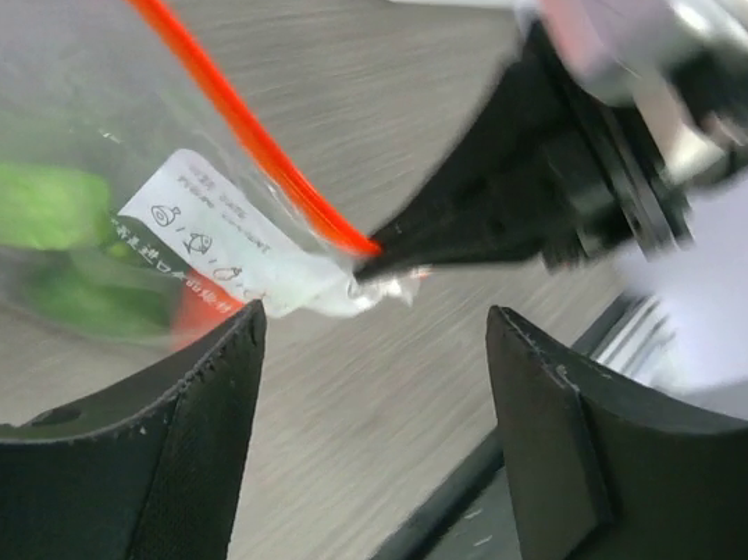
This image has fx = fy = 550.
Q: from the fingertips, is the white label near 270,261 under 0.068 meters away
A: No.
